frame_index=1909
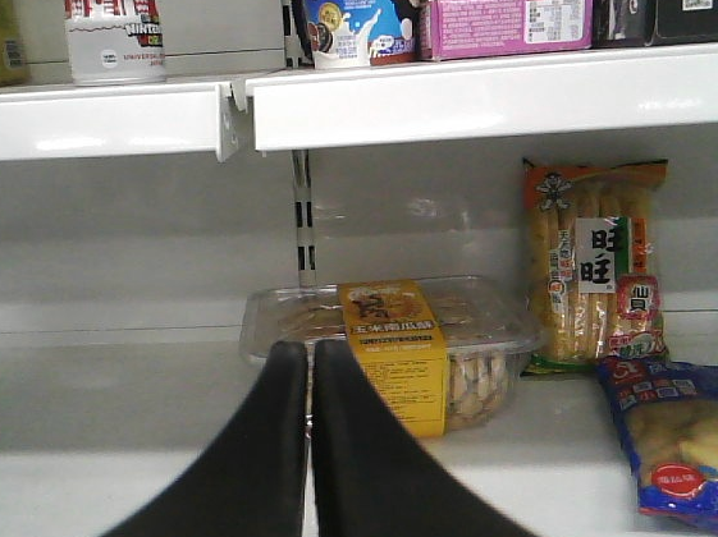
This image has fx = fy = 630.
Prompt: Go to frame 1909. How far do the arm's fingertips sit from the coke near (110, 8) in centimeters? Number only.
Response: 28.0

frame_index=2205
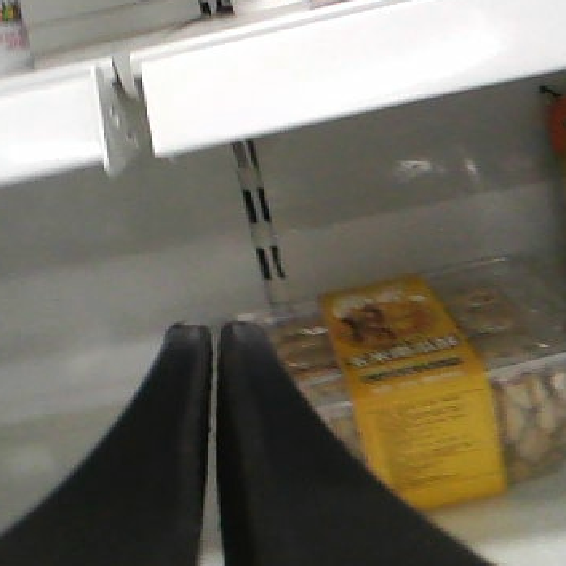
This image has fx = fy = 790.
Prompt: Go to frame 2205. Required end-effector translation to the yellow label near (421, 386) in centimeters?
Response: 11.3 to the right, then 18.2 down, then 25.3 forward

